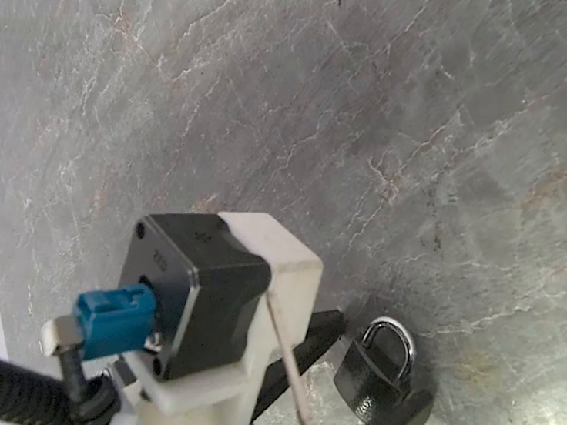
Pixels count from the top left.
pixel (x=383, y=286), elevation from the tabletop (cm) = 0.0
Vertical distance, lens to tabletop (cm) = 18.7
